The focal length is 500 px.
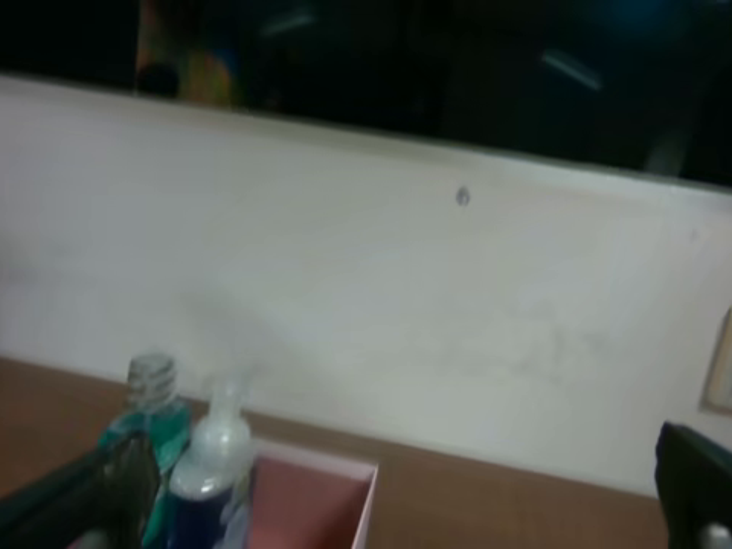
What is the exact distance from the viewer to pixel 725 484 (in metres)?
0.071

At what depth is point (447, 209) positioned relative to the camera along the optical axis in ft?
1.997

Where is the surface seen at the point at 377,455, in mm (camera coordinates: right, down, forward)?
(15, 225, 617)

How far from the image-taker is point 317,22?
597 mm

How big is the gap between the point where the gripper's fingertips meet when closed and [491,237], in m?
0.538

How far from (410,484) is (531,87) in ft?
1.583

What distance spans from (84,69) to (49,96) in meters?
0.065

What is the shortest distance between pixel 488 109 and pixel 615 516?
0.501m

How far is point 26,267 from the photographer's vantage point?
716mm

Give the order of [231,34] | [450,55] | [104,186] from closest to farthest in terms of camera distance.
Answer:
1. [450,55]
2. [231,34]
3. [104,186]

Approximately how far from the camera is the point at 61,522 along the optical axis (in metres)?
0.072

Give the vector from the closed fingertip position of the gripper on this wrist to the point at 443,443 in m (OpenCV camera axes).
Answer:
(0.098, 0.189, 0.558)

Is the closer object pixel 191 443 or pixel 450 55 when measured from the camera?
pixel 191 443

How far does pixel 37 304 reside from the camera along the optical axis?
0.722 metres

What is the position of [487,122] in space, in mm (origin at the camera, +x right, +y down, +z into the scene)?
(146, -182, 583)

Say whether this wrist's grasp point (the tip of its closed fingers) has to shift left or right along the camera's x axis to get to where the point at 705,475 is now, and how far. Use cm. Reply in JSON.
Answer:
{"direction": "right", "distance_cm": 4.9}

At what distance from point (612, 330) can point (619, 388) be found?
0.076 meters

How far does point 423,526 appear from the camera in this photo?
493 millimetres

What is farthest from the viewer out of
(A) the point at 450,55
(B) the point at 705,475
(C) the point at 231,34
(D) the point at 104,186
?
(D) the point at 104,186

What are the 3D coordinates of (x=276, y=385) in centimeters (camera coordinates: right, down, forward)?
(-12.0, 15.0, 68.0)

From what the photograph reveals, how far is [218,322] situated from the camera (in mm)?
680

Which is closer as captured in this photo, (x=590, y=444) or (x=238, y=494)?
(x=238, y=494)

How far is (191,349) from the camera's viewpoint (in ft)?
2.274

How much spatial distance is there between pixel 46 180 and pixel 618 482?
2.824 ft

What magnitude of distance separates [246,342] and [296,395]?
9.9 centimetres

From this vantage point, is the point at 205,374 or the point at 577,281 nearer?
the point at 577,281

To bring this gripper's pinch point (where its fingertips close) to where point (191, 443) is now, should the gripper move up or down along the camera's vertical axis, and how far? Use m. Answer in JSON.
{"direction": "down", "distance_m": 0.088}
